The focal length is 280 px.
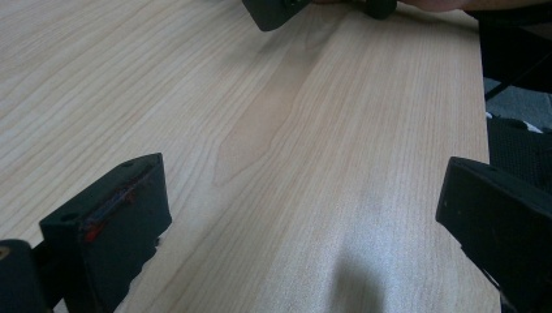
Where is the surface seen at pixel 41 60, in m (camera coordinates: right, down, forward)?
(-0.138, -0.056, 0.164)

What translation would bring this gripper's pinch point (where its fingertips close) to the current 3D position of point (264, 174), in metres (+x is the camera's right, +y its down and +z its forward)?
(-0.015, 0.001, 0.022)

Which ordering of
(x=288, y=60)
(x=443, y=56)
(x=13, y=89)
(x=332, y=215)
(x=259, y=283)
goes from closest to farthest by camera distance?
(x=259, y=283) < (x=332, y=215) < (x=13, y=89) < (x=288, y=60) < (x=443, y=56)

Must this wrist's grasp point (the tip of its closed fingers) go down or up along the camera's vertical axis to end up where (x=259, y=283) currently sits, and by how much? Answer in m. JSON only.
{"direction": "down", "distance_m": 0.040}

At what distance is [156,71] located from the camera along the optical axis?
0.563 ft

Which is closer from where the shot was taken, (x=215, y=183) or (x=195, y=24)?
(x=215, y=183)

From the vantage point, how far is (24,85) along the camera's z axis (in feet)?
0.495

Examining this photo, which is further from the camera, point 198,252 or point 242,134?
point 242,134

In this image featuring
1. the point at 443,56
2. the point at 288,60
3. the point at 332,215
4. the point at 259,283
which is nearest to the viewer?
the point at 259,283

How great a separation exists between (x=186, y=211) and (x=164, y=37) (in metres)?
0.135

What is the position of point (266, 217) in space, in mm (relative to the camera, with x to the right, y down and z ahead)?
(-4, 26, 122)

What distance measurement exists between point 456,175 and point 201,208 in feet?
0.312

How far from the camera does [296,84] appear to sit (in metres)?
0.181

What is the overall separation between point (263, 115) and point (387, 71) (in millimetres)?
104

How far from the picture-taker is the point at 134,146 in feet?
0.447

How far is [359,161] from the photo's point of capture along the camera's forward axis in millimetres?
148

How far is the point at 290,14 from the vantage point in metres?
0.164

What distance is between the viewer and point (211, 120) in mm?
153

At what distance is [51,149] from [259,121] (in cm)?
10.0

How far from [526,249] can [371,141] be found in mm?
99

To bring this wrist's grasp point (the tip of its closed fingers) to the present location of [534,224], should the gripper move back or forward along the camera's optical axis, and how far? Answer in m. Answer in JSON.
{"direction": "back", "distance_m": 0.052}

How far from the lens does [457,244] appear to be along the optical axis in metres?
0.125

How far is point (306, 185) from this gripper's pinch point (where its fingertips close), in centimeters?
2.3

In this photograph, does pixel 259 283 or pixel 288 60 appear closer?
pixel 259 283

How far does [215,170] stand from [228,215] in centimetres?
2.4

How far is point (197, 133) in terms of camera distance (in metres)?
0.146

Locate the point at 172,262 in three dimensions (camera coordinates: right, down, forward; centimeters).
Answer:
(-3.9, 4.0, 10.6)
